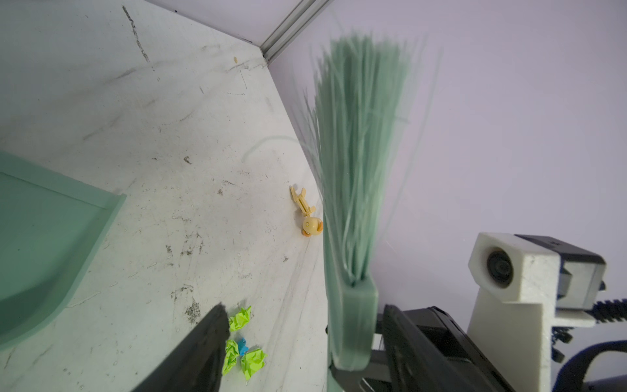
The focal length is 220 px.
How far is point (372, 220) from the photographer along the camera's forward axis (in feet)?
0.21

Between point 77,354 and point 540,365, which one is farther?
point 77,354

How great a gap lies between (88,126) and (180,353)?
0.819ft

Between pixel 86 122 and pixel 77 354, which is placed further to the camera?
pixel 86 122

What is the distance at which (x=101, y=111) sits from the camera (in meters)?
0.23

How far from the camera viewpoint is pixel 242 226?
31.9cm

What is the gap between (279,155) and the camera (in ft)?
1.45

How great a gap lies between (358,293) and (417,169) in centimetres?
48.6

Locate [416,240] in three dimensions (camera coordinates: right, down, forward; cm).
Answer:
(25.8, 10.7, 52.5)

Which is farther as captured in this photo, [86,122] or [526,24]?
[526,24]

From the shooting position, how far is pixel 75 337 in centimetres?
16.8

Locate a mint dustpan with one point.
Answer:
(40, 237)

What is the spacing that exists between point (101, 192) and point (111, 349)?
5.01 inches

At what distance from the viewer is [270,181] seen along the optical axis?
39.6cm

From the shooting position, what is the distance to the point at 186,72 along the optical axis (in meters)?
0.33

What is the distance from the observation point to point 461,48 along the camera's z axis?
1.309 feet

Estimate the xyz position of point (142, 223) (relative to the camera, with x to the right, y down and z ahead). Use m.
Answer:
(-0.168, 0.030, 0.224)

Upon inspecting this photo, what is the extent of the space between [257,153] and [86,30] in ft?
0.78
